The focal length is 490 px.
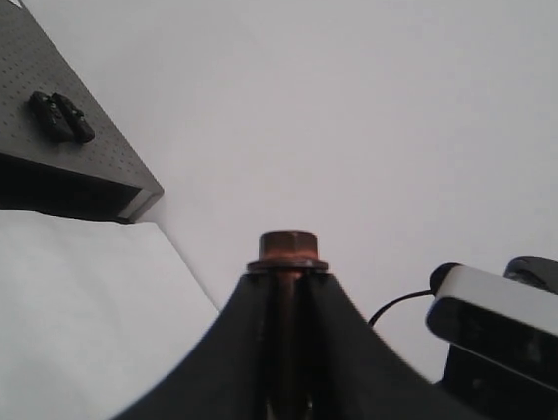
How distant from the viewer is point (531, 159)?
0.664 meters

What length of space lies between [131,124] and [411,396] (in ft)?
3.014

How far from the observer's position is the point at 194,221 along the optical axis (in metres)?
0.854

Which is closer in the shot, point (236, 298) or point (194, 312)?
point (236, 298)

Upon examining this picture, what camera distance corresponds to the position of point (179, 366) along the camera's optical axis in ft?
0.260

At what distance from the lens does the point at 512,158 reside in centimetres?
67.2

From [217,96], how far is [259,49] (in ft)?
0.360

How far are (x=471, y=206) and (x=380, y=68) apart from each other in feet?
0.810

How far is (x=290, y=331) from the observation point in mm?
109

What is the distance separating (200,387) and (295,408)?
0.136 feet

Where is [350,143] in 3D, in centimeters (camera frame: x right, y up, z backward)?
(11.1, 10.4, -75.6)

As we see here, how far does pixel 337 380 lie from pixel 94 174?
2.304ft

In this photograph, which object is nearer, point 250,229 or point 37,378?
point 37,378

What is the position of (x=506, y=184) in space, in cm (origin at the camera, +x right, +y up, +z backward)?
(31.3, 3.6, -67.5)

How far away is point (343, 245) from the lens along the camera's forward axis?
2.473ft

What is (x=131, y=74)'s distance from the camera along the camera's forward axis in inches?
36.44

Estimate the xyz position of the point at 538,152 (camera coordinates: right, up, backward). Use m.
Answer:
(0.351, 0.078, -0.661)

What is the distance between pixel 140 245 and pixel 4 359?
0.346m

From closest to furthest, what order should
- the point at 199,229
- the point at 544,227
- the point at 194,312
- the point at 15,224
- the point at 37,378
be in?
the point at 37,378
the point at 15,224
the point at 544,227
the point at 194,312
the point at 199,229

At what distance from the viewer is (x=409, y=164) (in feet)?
2.369

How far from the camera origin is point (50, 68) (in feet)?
2.895

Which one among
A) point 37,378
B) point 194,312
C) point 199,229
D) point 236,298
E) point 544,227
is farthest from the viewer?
point 199,229
